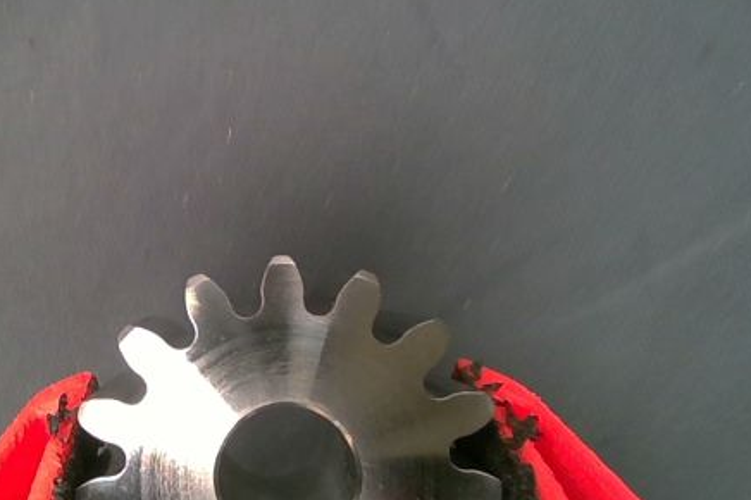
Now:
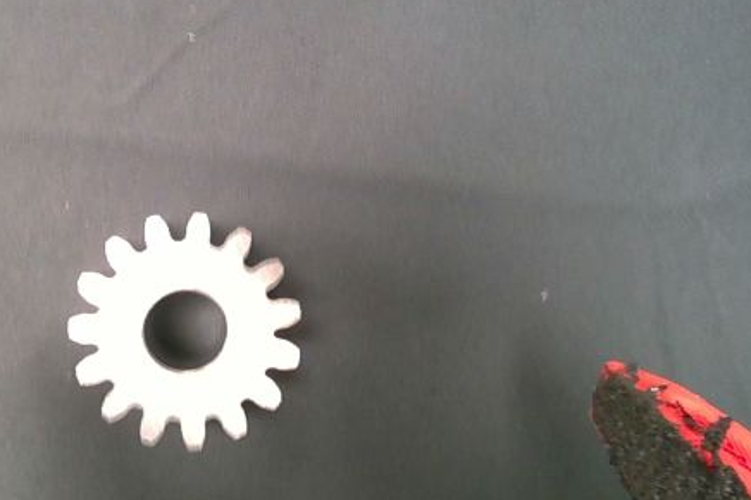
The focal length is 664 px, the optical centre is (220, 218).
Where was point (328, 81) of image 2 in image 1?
out of view
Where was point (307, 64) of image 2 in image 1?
out of view
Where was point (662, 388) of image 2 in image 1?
on the gripper
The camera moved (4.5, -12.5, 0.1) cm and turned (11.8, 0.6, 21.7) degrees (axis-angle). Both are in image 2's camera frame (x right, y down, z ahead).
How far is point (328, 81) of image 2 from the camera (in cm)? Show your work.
In image 1: out of view, so can't triangulate
Depth by eye ≈ 14.5 cm
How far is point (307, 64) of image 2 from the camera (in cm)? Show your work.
In image 1: out of view, so can't triangulate
Depth by eye ≈ 14.5 cm
